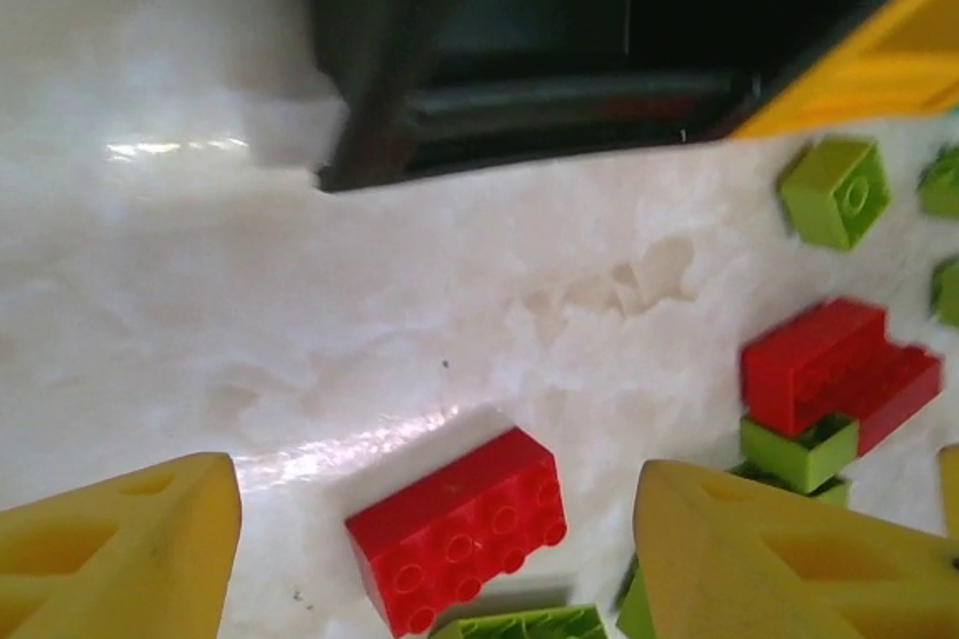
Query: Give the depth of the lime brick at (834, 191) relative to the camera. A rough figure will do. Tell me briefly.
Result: Somewhere near 243 mm.
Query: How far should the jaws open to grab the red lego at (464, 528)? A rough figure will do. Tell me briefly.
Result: Best guess: 35 mm.
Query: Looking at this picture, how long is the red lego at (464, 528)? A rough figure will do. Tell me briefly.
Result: 63 mm or so.
